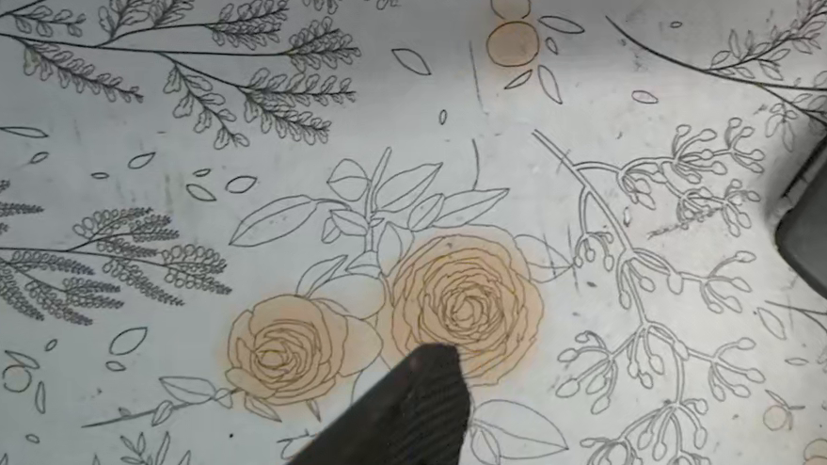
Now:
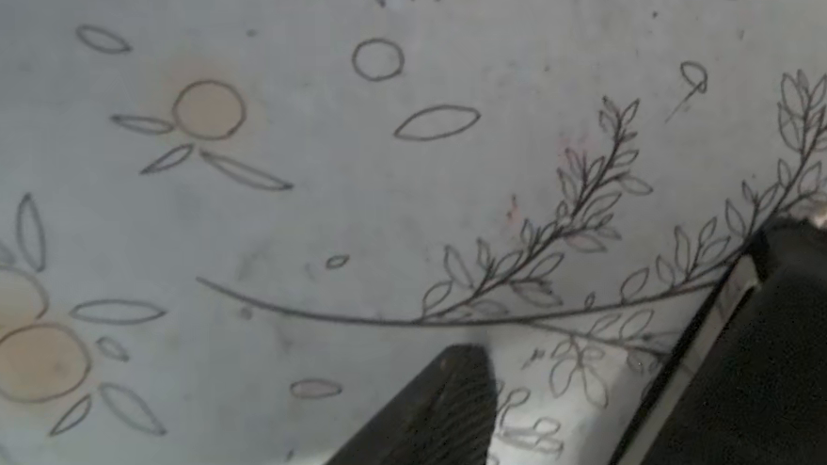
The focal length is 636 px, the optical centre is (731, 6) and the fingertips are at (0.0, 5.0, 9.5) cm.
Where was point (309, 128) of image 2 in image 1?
out of view
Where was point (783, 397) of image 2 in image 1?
out of view
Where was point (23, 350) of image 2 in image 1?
[509, 34]
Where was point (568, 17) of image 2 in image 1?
out of view
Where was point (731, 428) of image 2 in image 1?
out of view
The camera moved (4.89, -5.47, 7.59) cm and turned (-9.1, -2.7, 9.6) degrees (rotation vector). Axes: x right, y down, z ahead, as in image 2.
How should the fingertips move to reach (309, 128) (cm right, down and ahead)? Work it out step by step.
Match in image 1: out of view, so can't triangulate
Estimated depth: about 8.8 cm
Right of the camera = (x - centre x) * depth / focal length = (309 - 731) * 8.8 / 636 = -5.8 cm
Down from the camera = (y - centre y) * depth / focal length = (128 - 6) * 8.8 / 636 = 1.7 cm
From the fingertips = (right, down, depth) - fingertips = (-5.8, 1.7, 8.8) - (0.0, 5.0, 9.5) = (-5.8, -3.3, -0.7) cm
Is that point where the fingertips would close? no
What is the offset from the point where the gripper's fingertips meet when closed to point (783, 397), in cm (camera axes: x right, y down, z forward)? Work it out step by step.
Match in image 1: out of view, so can't triangulate
Estimated depth: about 8.8 cm
Right of the camera: about 0.7 cm
Down from the camera: about 5.1 cm
From the fingertips = (right, down, depth) - fingertips = (0.7, 5.1, 8.8) - (0.0, 5.0, 9.5) = (0.7, 0.1, -0.7) cm
Is that point where the fingertips would close? yes
